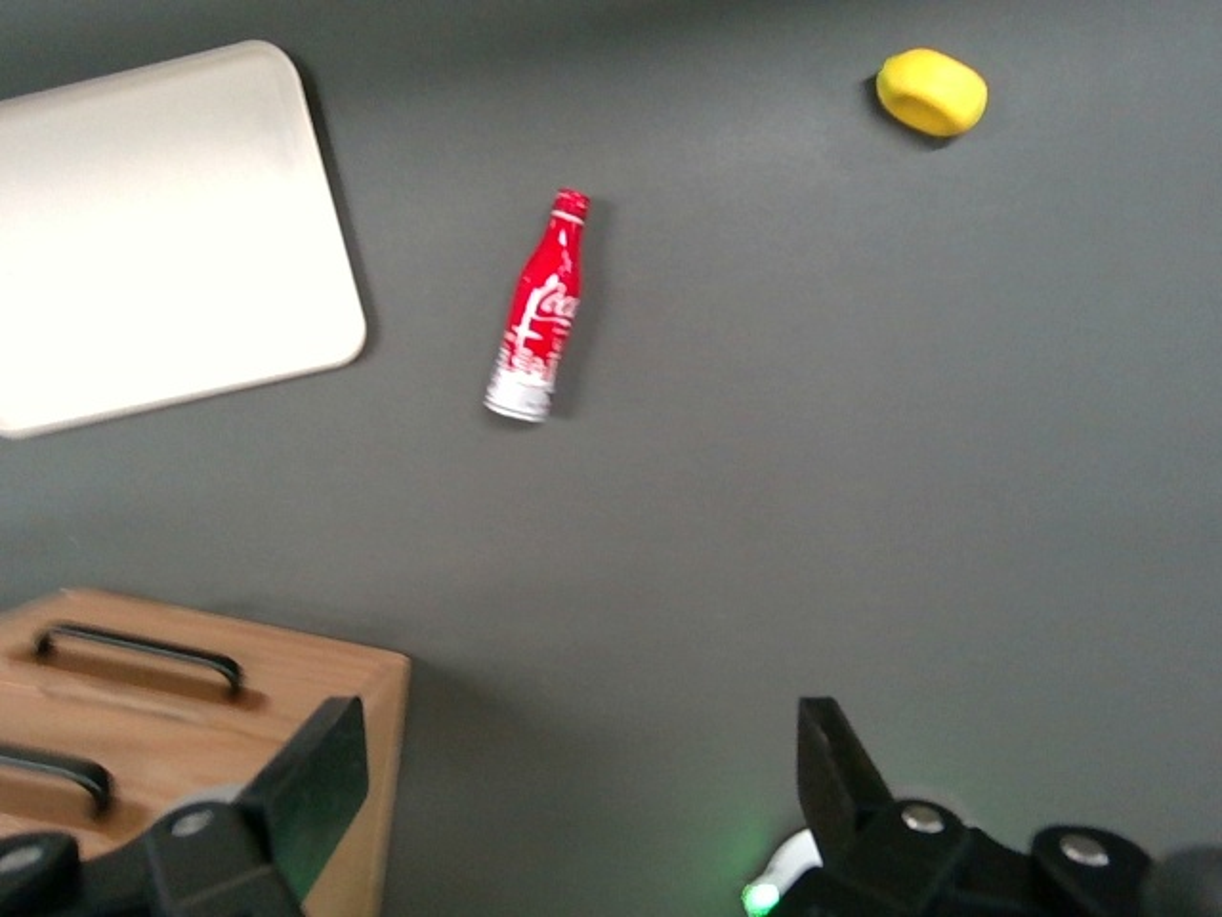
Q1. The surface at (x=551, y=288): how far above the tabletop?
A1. 4.2 cm.

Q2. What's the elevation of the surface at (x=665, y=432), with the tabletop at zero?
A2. 0.0 cm.

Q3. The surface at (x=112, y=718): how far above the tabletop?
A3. 19.6 cm.

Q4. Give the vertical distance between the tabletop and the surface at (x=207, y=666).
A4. 13.1 cm.

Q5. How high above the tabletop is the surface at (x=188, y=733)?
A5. 18.9 cm.

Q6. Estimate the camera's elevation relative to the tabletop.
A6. 64.0 cm.

